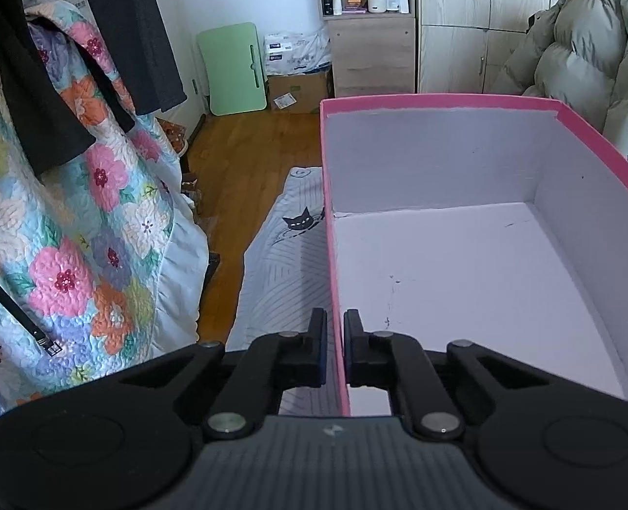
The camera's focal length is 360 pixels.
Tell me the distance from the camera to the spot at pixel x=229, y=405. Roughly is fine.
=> around 7 centimeters
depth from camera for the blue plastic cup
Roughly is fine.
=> not visible
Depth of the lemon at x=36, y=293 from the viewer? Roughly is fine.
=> can't see any lemon
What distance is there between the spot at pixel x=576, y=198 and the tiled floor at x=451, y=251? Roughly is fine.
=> not found
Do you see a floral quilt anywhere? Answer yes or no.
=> yes
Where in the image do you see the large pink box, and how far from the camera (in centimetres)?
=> x=473, y=103, 24 centimeters
